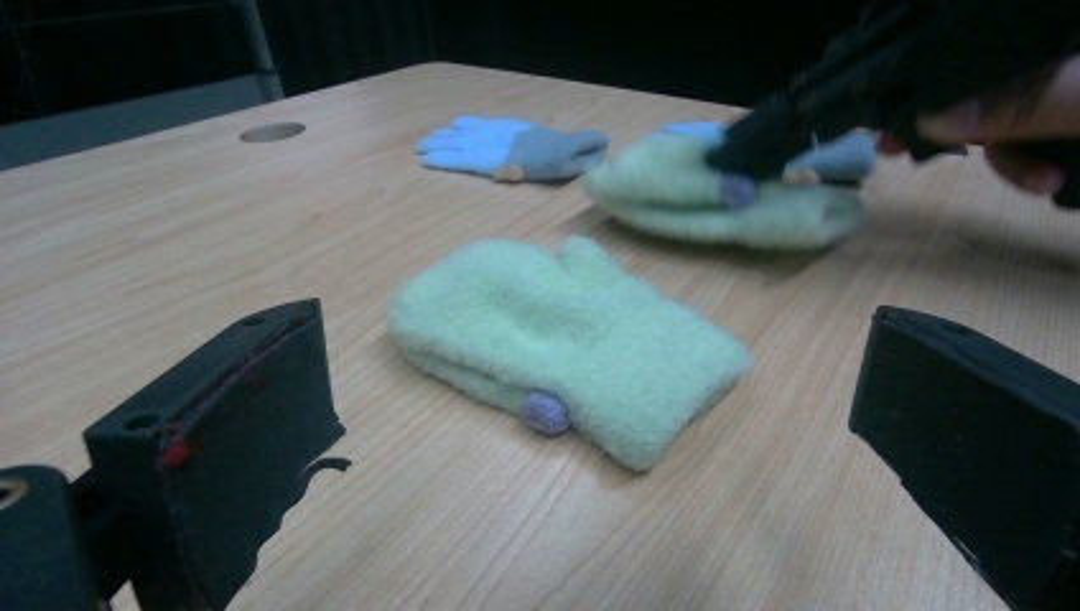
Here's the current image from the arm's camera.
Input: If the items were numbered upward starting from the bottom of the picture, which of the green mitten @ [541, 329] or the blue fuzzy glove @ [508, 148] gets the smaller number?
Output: the green mitten
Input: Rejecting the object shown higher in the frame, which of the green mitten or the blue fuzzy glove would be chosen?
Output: the green mitten
